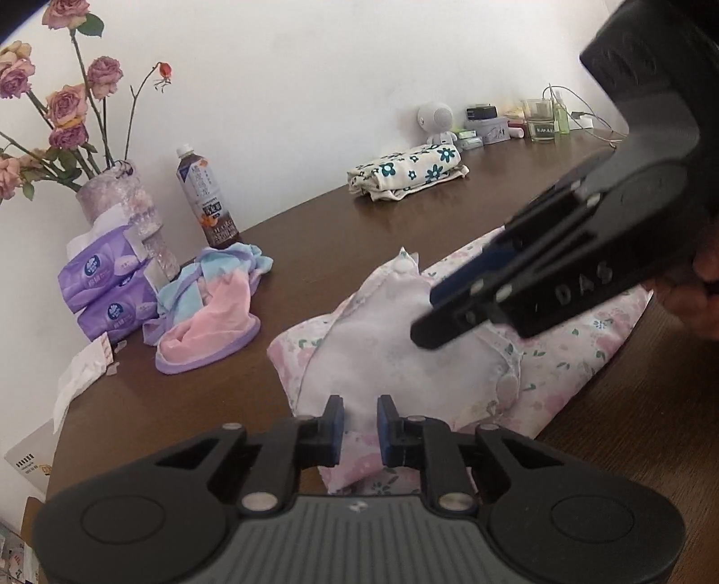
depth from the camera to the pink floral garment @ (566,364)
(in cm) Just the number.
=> 15.8
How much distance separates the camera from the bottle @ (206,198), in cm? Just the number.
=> 52.0
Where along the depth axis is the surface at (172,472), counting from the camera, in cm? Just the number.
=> 6.2
